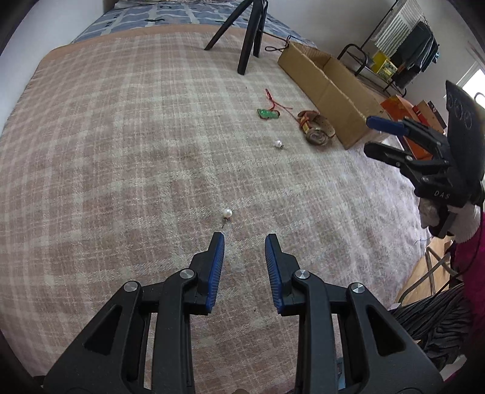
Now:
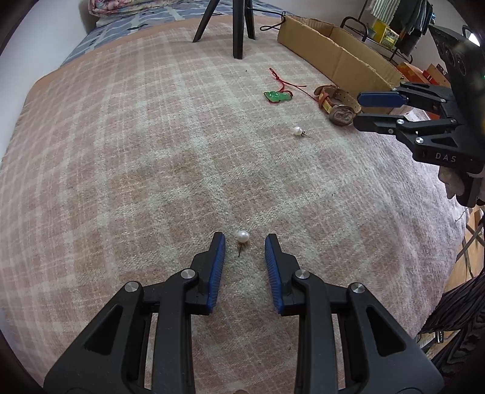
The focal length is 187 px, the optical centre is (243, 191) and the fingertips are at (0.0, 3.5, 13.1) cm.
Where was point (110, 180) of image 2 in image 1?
[125, 156]
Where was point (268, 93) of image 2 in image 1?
[260, 110]
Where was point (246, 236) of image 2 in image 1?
[229, 213]
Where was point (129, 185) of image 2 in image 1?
[142, 163]
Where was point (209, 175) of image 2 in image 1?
[207, 165]
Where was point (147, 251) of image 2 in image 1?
[151, 214]
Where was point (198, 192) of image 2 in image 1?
[197, 177]
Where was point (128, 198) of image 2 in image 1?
[140, 172]
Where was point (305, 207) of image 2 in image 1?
[275, 200]
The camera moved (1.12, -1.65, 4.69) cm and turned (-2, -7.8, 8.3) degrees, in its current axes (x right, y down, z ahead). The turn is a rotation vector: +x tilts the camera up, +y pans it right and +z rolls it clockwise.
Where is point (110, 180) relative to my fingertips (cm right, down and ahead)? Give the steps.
In image 1: (125, 156)
Lens distortion: too large to triangulate
Depth ~ 12.8 cm
Right of the camera ~ -11.2 cm
Down from the camera ~ -0.9 cm
Offset = (right, down, depth) - fingertips = (-11.2, -0.9, 12.8) - (0.0, 3.5, 13.1) = (-11.2, -4.4, -0.3) cm
Would closing now pinch that exact spot? no
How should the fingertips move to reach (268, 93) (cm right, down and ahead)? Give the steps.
In image 1: (260, 110)
Lens distortion: too large to triangulate
Depth ~ 18.7 cm
Right of the camera ~ 2.7 cm
Down from the camera ~ -11.0 cm
Offset = (right, down, depth) - fingertips = (2.7, -11.0, 18.7) - (0.0, 3.5, 13.1) = (2.7, -14.5, 5.6) cm
Would closing now pinch that exact spot? no
